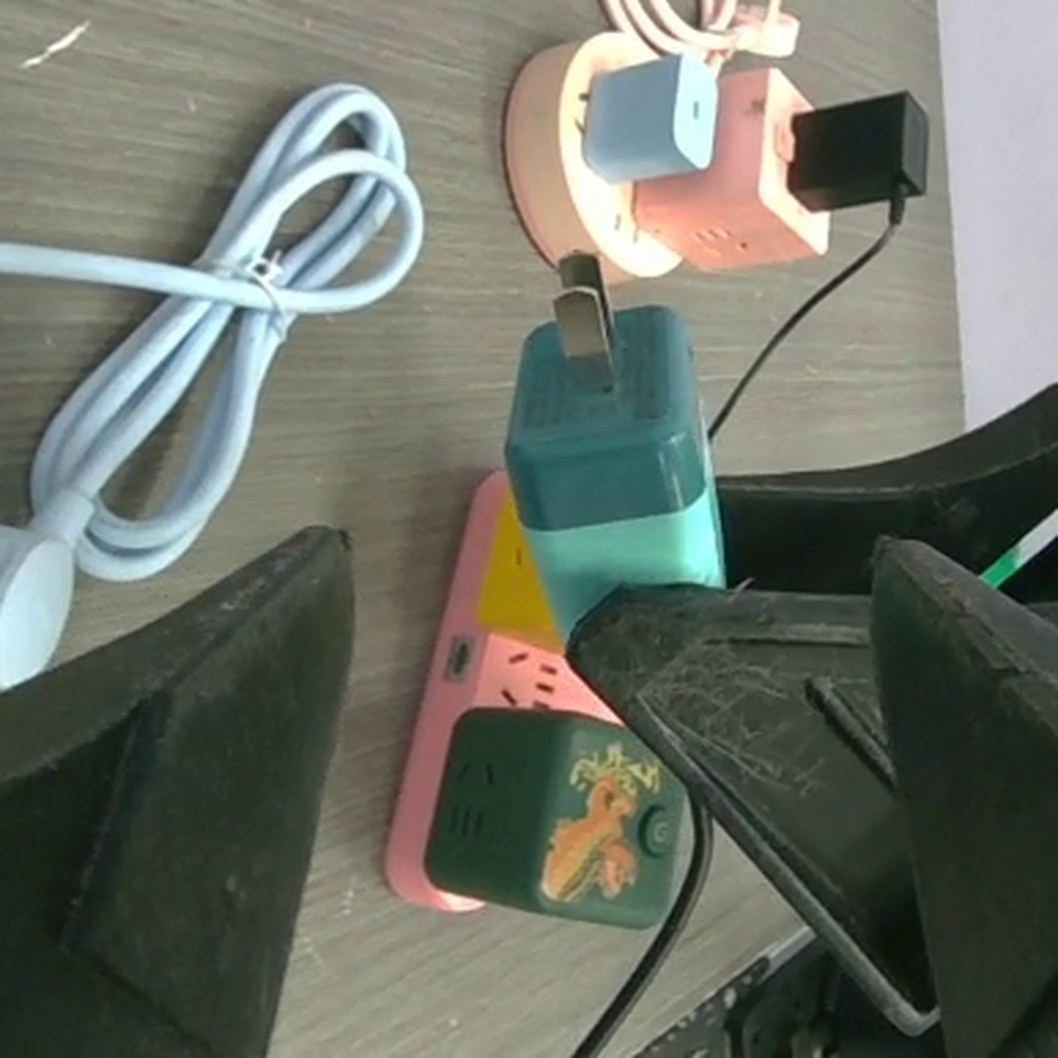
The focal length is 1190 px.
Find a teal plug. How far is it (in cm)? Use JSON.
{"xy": [607, 442], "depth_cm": 16.0}
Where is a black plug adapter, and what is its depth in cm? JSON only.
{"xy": [856, 165], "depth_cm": 45.7}
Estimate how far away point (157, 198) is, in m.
0.34
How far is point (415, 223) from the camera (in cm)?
37.8
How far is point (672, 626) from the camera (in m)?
0.17
